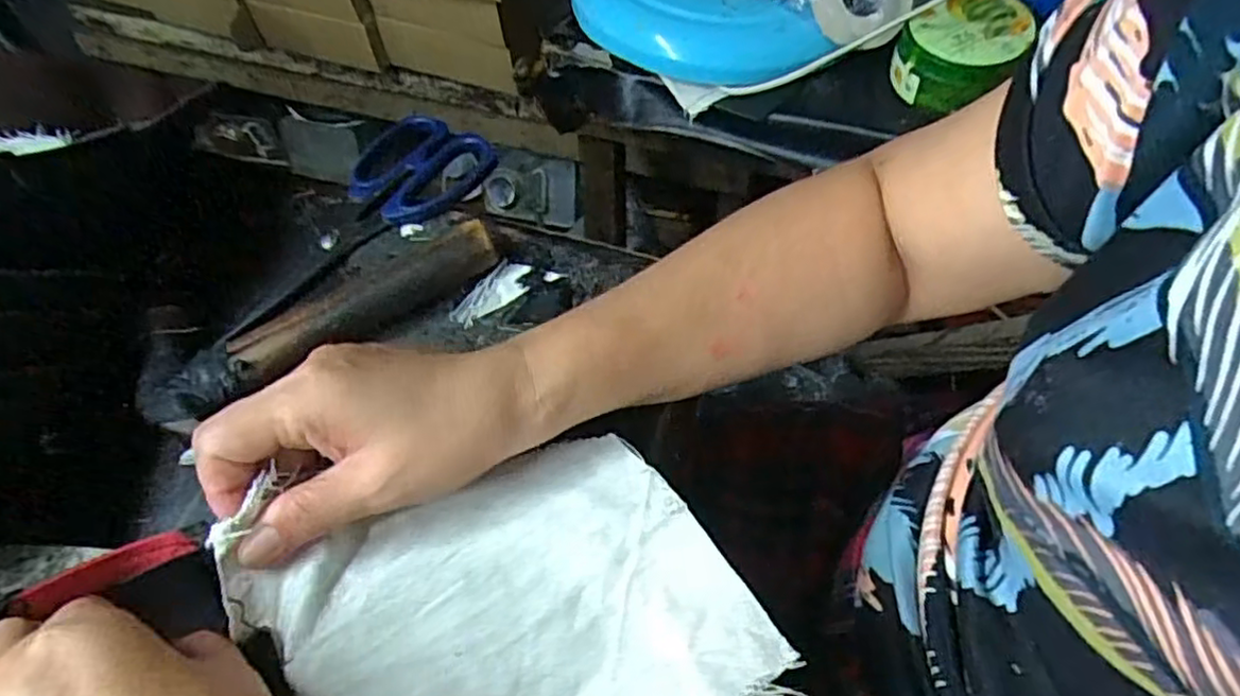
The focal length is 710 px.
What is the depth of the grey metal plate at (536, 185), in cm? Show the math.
Opposite edges: (482, 183), (578, 204)
Real span parallel to the image plane ~ 14.4 cm
Span in the image = sqrt((578 - 482)**2 + (204 - 183)**2) = 98 px
Distance from the camera = focal length * real span / span in the image = 710 * 14.4 / 98 = 104.3 cm
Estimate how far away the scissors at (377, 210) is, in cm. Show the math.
Opposite edges: (225, 335), (493, 171)
Real span parallel to the image plane ~ 18.1 cm
Span in the image = sqrt((493 - 225)**2 + (335 - 171)**2) = 314 px
Distance from the camera = focal length * real span / span in the image = 710 * 18.1 / 314 = 40.9 cm
